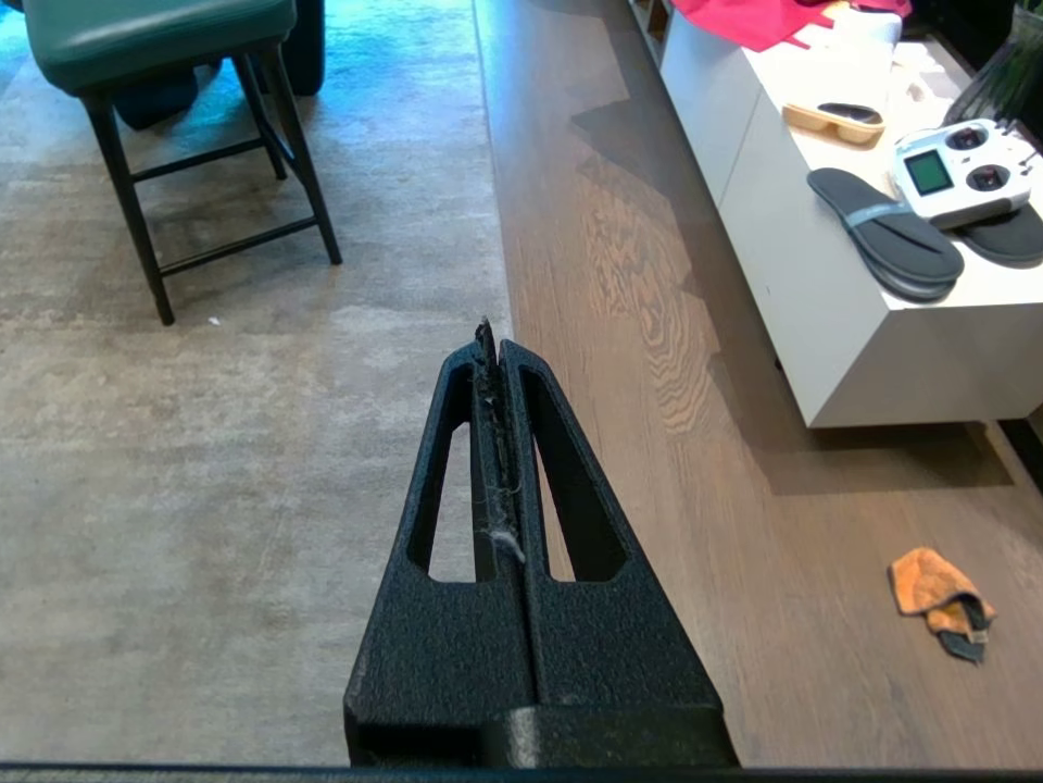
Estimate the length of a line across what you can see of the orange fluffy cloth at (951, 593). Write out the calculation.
Real span ≈ 9.6 cm
Endpoints: (926, 624), (966, 576)
Span in pixels = √((966 − 926)² + (624 − 576)²) = 62 px
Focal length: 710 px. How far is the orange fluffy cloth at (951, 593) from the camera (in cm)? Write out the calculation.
Distance = focal length × real span ÷ span in pixels = 710 × 9.6 ÷ 62 = 109.9 cm
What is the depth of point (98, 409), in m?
1.416
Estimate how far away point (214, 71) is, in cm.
217.0
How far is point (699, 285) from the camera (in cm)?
156.7
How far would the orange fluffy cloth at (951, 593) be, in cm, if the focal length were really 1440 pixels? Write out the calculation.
Distance = focal length × real span ÷ span in pixels = 1440 × 9.6 ÷ 62 = 223.0 cm
